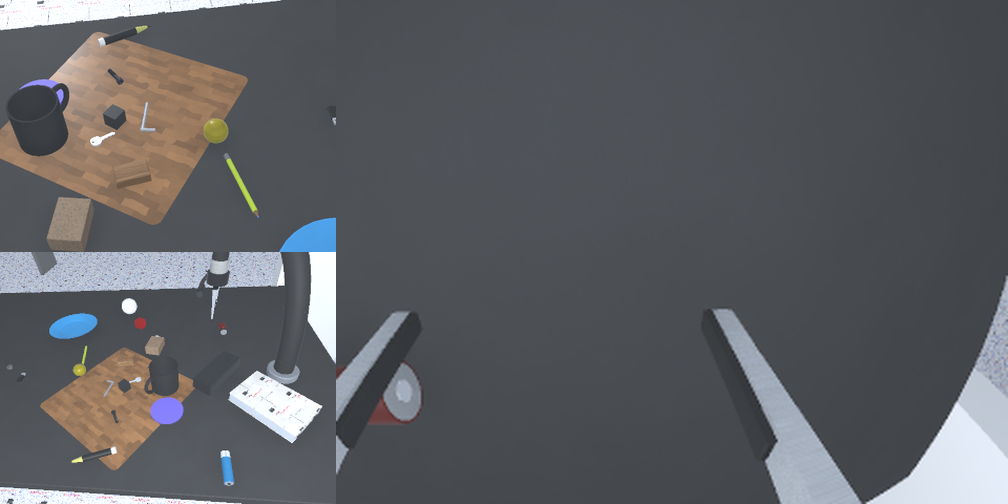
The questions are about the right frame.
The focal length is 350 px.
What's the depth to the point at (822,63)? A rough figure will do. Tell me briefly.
The distance from the camera to the point at (822,63) is 0.10 m.
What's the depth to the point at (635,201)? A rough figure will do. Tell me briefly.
The distance from the camera to the point at (635,201) is 0.10 m.
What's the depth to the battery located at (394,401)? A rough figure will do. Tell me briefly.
The distance from the camera to the battery located at (394,401) is 0.09 m.
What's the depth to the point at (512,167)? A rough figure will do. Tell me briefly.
The distance from the camera to the point at (512,167) is 0.09 m.
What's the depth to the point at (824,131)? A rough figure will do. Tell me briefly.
The distance from the camera to the point at (824,131) is 0.11 m.
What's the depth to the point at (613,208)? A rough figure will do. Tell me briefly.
The distance from the camera to the point at (613,208) is 0.10 m.
